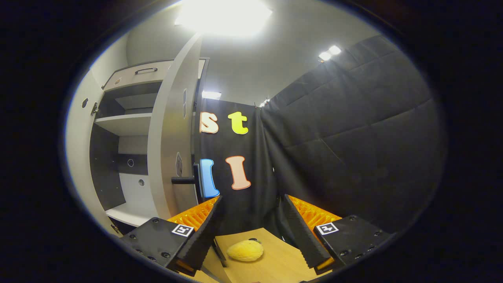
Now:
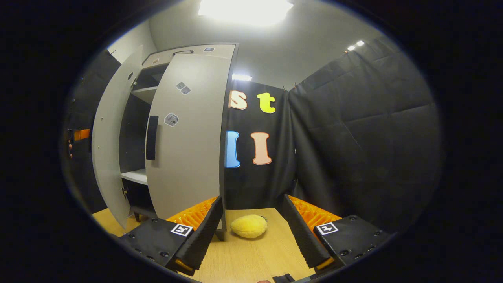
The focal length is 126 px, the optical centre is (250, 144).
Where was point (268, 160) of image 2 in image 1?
[248, 184]
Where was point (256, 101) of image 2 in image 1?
[227, 122]
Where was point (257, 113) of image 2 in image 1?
[230, 136]
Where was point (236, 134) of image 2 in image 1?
[210, 162]
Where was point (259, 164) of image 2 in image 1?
[238, 189]
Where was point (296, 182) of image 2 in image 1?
[279, 200]
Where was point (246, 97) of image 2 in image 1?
[217, 119]
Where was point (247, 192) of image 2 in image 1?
[232, 218]
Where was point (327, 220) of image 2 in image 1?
on the gripper
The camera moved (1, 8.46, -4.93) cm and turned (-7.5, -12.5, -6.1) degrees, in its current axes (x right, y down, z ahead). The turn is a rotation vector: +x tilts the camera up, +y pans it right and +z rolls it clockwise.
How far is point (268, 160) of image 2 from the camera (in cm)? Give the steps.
Match in image 1: (248, 184)
Lens distortion: too large to triangulate
Estimated depth ~ 104.5 cm
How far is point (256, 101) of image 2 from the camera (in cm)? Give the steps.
Match in image 1: (227, 122)
Lens distortion: too large to triangulate
Estimated depth ~ 107.7 cm
